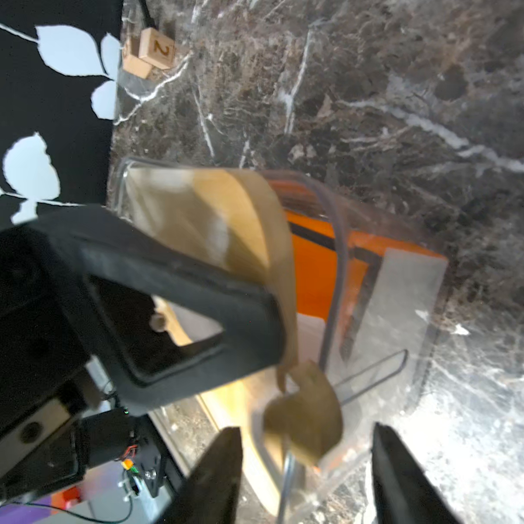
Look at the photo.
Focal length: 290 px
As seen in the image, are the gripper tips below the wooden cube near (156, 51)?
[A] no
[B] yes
B
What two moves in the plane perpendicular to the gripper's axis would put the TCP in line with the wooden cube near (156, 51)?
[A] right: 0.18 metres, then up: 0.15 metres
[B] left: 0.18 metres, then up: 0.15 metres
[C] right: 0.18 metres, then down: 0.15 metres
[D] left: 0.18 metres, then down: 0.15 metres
B
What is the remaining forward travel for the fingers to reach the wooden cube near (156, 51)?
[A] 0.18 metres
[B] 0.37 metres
B
